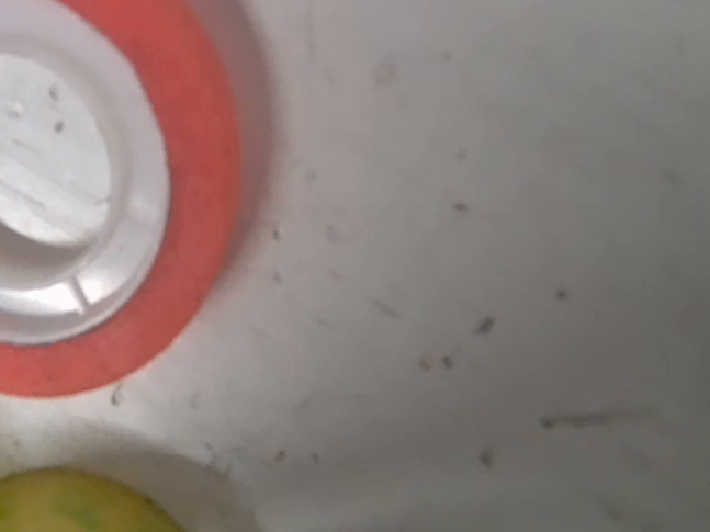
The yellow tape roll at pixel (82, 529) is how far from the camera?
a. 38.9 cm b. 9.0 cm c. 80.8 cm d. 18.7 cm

b

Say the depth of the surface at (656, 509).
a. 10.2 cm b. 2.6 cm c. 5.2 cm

a

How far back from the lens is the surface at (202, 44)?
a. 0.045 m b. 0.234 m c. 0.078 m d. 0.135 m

c

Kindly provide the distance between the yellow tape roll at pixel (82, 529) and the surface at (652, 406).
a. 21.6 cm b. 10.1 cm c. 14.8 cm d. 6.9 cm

d

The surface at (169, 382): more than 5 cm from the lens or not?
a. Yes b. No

a

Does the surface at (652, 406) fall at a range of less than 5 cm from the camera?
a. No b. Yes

a

